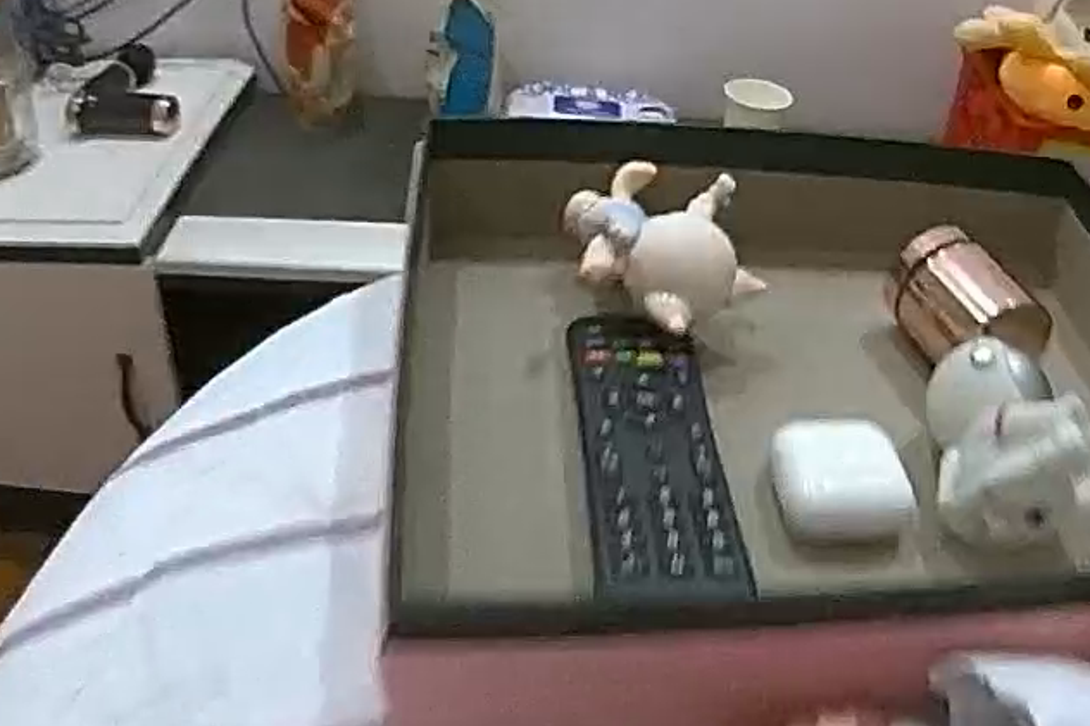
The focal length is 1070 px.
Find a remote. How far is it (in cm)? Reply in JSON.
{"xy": [663, 507], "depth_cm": 30.9}
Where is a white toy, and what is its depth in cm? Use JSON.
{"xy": [682, 273], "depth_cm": 35.9}
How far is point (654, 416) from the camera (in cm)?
33.9
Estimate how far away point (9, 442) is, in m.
1.034
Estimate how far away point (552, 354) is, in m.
0.379
